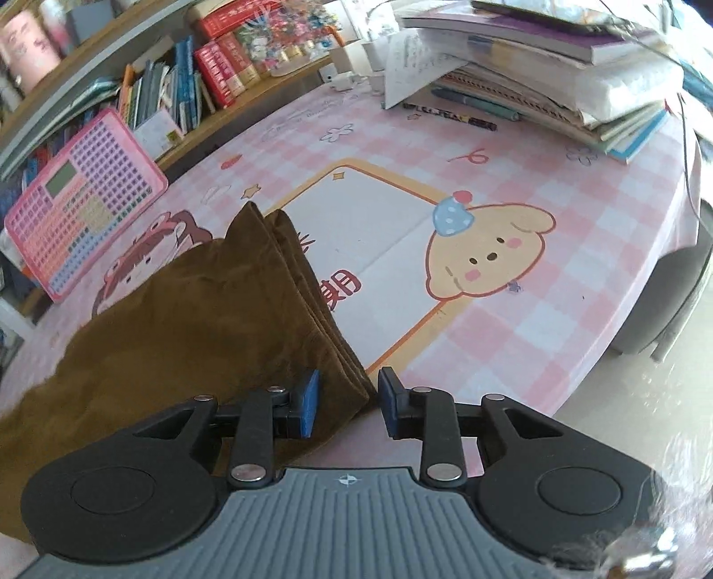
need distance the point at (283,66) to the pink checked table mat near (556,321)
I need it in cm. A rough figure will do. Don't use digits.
Sixty-seven centimetres.
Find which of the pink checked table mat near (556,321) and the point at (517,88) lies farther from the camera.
The point at (517,88).
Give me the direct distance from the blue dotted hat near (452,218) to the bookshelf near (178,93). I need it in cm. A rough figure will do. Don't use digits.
Fifty-nine centimetres.
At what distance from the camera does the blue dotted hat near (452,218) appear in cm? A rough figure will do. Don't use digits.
Twenty-two centimetres.
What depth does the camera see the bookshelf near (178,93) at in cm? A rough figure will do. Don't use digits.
Fifty centimetres.
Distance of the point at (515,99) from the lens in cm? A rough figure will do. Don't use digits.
Twenty-five centimetres.
